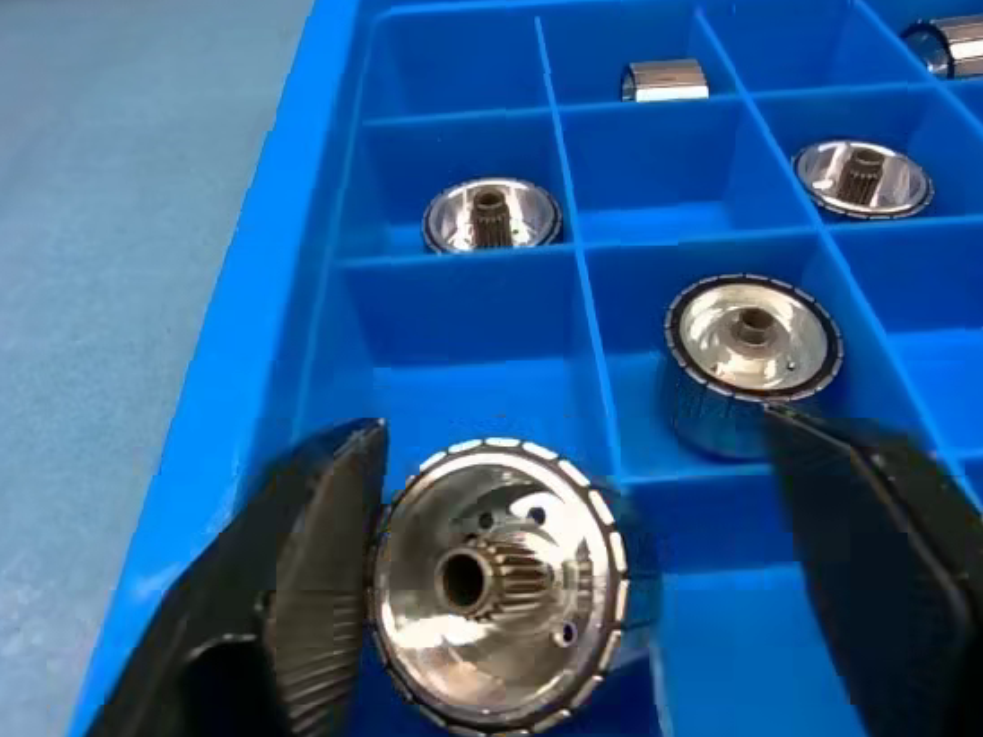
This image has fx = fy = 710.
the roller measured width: 41 mm
